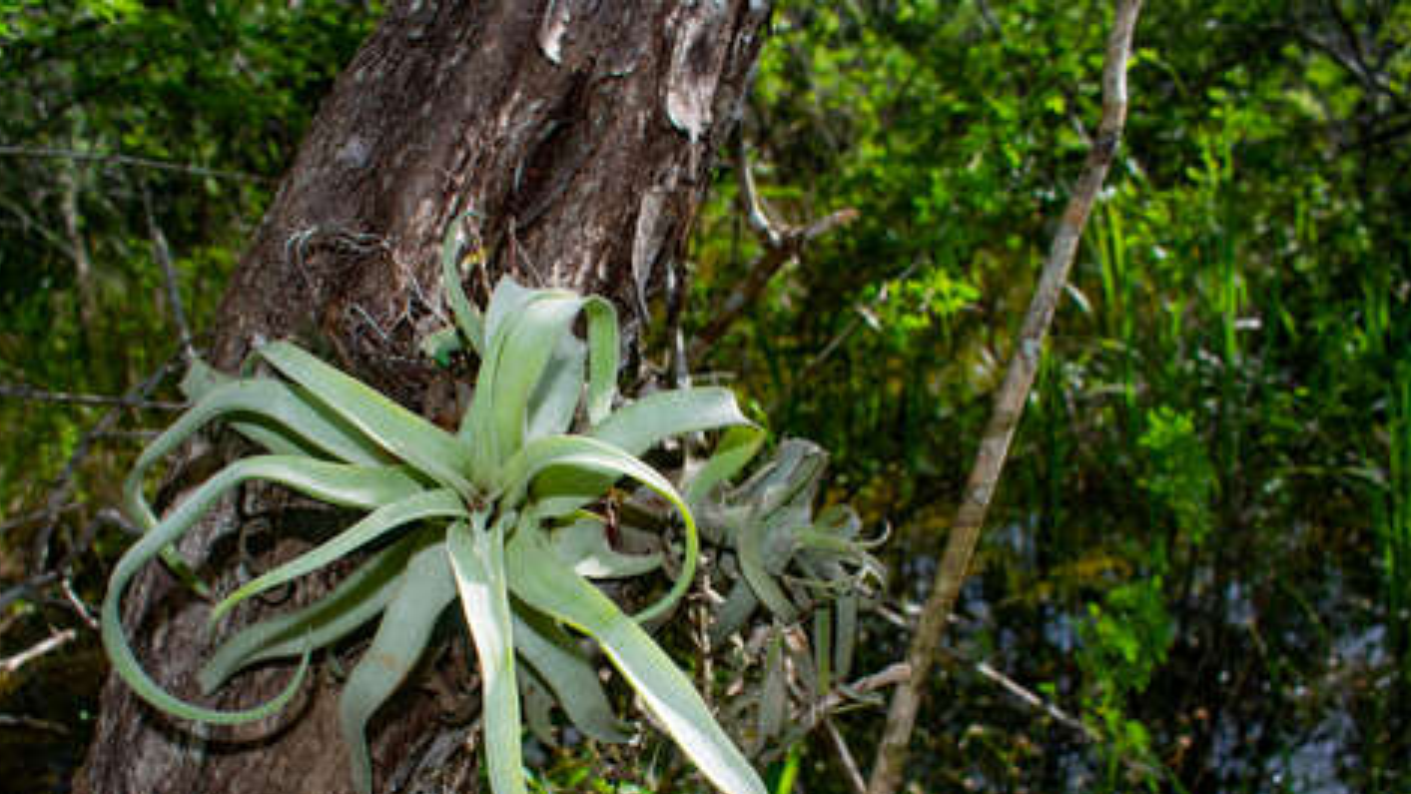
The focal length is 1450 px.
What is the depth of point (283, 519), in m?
0.84
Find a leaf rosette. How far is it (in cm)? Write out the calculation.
Location: (462, 549)
Edges: (187, 411), (762, 783)
Size in the image = sqrt((762 - 187)**2 + (783 - 411)**2) = 685 px
Physical size ~ 38.0 cm
Distance from the camera = focal length * physical size / size in the image = 1450 * 38.0 / 685 = 80.4 cm
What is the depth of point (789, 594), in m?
0.94
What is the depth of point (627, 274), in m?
0.96
